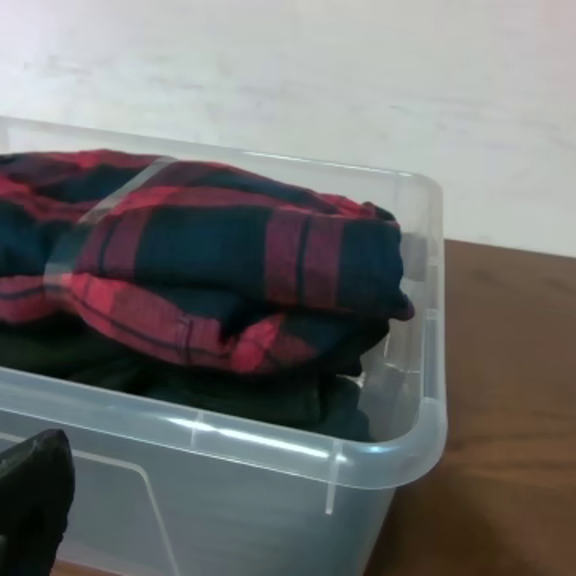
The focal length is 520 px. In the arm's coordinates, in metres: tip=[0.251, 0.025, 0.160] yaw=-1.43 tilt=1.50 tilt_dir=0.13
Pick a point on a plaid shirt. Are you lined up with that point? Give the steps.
Plaid shirt: at (141, 240)
Spot straight below the gripper: below the image
Gap right in the image: about -0.075 m
Gap up in the image: about 0.127 m
Image right, in the arm's axes = (cos(yaw), sin(yaw)) = (cos(-1.43), sin(-1.43)) = (0.140, -0.990)
Image up, in the arm's axes = (-sin(yaw), cos(yaw)) = (0.990, 0.140)
Move = gap right * image right + gap up * image up = -0.075 * (0.140, -0.990) + 0.127 * (0.990, 0.140) = (0.115, 0.092) m
Target = tip + move = (0.251, 0.025) + (0.115, 0.092) = (0.366, 0.117) m
Distance to move = sqrt(0.115^2 + 0.092^2) = 0.147 m
Lined up (within 0.02 m)? 0.147 >= 0.02, so no
